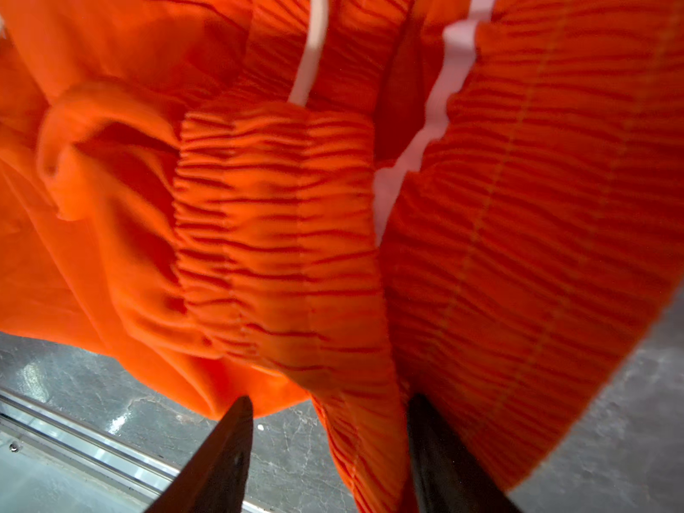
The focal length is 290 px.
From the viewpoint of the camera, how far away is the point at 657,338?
111mm

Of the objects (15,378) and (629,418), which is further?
(15,378)

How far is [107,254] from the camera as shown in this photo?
86mm

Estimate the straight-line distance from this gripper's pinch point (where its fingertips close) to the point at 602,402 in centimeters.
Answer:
11.7

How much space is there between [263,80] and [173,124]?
0.031 meters

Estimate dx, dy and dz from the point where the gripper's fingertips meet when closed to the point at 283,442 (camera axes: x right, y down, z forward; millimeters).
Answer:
(-32, 63, 90)

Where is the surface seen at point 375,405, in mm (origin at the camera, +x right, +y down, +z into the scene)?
(9, 37, 79)

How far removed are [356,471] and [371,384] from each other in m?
0.032

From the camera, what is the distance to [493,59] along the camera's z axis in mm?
77

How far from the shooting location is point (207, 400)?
0.390ft

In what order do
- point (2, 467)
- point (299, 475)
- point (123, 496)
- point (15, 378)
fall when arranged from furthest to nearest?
point (2, 467)
point (123, 496)
point (15, 378)
point (299, 475)

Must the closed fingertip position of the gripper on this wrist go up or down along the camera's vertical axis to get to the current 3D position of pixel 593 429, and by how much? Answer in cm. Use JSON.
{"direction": "down", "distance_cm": 2.1}

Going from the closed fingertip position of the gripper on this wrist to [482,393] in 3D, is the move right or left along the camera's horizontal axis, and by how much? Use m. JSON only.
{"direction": "right", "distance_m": 0.043}

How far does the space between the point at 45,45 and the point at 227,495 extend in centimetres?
13.7

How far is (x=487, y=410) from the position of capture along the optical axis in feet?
0.265

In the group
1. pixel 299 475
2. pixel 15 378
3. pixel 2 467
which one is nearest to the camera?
pixel 299 475

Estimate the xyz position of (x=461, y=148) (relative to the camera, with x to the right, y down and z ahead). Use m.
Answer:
(0.032, -0.028, 0.080)

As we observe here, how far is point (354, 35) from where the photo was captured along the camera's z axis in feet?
0.288

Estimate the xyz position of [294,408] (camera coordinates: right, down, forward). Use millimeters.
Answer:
(-29, 84, 172)

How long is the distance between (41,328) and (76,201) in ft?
0.315

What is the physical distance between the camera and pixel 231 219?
2.96 inches

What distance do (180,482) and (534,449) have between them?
88 mm

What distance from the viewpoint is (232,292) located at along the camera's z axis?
0.077m

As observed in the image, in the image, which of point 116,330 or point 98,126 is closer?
point 98,126

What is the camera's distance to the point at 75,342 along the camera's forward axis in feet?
0.459

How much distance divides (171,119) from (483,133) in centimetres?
8.7

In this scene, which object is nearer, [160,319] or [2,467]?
[160,319]
